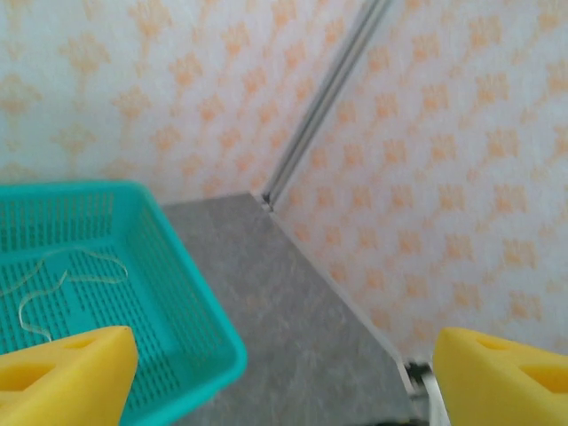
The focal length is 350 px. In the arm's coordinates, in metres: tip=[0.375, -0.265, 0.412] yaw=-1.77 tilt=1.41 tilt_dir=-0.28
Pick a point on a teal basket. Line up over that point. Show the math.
Teal basket: pixel (192, 352)
Where the gripper would land: below the image
Error right in the image ≈ 0.044 m
Error up in the image ≈ 0.214 m
Image right, in the arm's axes = (cos(yaw), sin(yaw)) = (cos(-1.77), sin(-1.77)) = (-0.198, -0.980)
Image up, in the arm's axes = (-sin(yaw), cos(yaw)) = (0.980, -0.198)
Move = error right × image right + error up × image up = 0.044 × (-0.198, -0.980) + 0.214 × (0.980, -0.198) = (0.201, -0.085) m
Target = tip + move = (0.375, -0.265) + (0.201, -0.085) = (0.576, -0.350) m
Distance to move = √(0.201² + (-0.085)²) = 0.218 m
Lined up before moving (within 0.02 m)? 0.218 ≥ 0.02, so no
